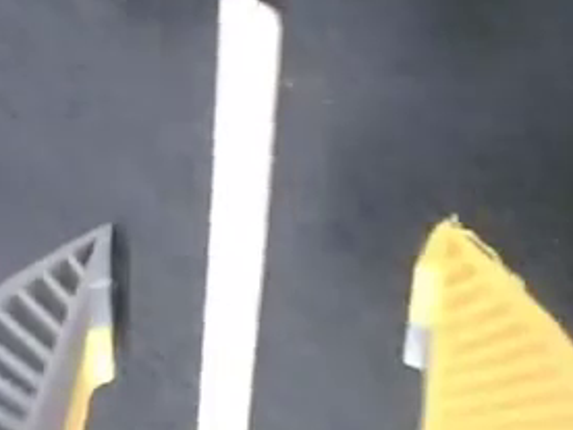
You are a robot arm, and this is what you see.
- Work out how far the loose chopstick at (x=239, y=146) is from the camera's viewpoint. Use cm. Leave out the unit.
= 16
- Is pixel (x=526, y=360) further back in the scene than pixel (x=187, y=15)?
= No
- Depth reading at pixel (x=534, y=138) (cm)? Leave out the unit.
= 16
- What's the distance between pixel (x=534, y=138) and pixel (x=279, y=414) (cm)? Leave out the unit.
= 7
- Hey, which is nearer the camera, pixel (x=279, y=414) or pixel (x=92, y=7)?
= pixel (x=92, y=7)
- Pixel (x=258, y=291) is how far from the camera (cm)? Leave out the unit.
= 17
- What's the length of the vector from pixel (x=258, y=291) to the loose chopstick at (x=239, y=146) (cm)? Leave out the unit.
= 3
